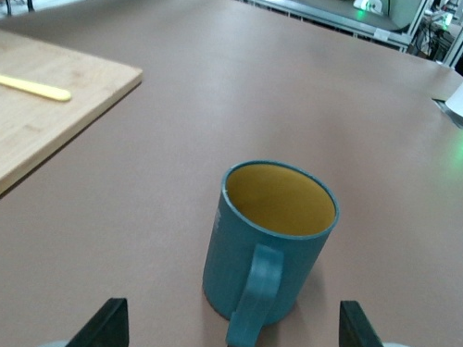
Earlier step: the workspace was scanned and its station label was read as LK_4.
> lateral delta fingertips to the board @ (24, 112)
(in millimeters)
left: 240
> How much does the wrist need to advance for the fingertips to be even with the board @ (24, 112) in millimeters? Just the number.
227
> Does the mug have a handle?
Yes, the mug has a handle.
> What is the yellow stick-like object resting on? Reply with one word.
Board
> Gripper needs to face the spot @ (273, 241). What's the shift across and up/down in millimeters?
right: 20, up: 17
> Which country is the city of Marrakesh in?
Marrakesh is in Morocco.
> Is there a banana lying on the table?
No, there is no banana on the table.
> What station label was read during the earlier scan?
LK_4
